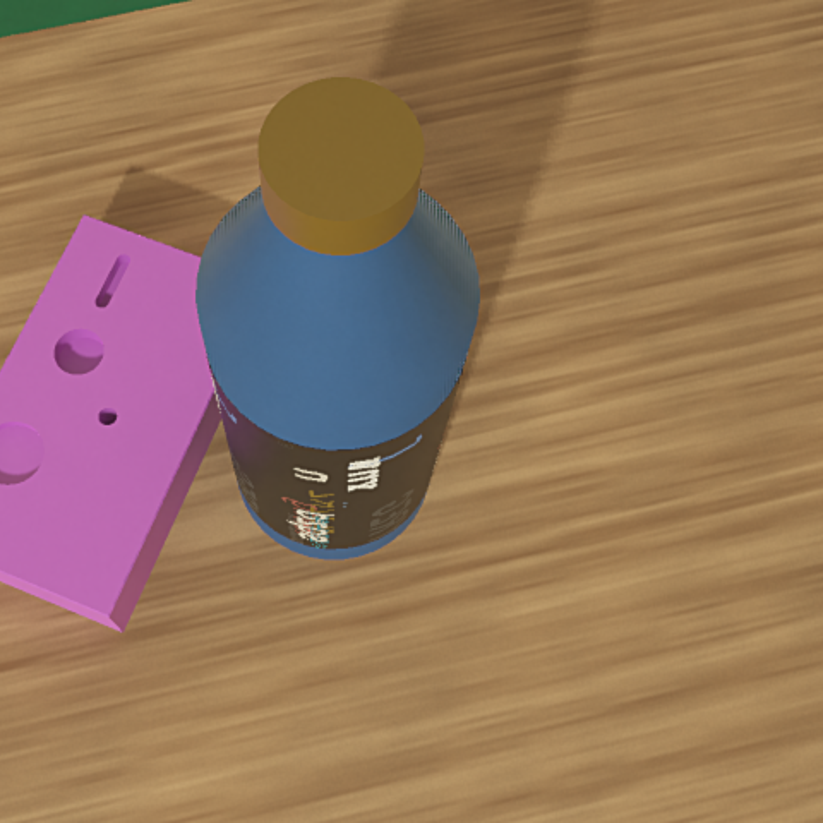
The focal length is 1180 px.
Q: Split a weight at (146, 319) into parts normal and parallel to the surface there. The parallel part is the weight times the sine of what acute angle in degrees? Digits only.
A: 0
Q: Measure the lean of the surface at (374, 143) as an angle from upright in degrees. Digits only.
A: 90
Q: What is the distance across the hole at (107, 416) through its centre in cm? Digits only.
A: 0.6
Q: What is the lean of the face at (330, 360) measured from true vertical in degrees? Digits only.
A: 27
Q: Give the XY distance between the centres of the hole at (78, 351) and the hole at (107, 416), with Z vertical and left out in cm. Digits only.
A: 2.4
